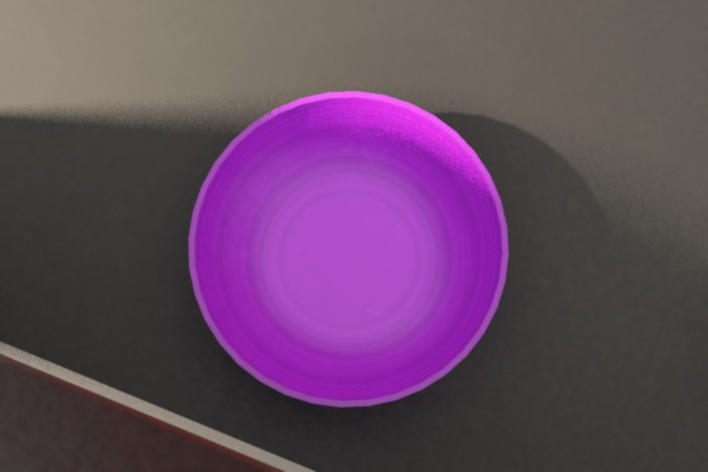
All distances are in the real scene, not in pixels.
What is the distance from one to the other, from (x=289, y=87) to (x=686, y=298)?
9.40 inches

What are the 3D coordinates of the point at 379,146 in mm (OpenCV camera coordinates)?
(13, -47, 936)

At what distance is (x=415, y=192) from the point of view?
0.939 metres

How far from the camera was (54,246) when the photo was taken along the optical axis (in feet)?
3.097

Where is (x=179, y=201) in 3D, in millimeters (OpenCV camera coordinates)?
(-93, -18, 948)

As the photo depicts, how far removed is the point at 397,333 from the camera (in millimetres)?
927

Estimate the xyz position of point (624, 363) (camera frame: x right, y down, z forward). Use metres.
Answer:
(0.141, 0.067, 0.930)

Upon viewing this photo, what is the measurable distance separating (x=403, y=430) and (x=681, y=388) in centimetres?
14.7

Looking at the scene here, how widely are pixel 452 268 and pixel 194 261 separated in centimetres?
13.5

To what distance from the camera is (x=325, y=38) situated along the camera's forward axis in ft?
3.158

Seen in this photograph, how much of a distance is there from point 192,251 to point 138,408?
15.8 cm

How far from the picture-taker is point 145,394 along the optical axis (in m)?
0.930

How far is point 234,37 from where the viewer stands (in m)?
0.963

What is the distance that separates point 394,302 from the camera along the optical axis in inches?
36.73

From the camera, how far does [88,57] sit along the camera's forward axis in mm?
962

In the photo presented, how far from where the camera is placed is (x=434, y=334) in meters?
0.918

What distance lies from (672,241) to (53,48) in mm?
348

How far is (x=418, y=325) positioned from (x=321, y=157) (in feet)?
0.336
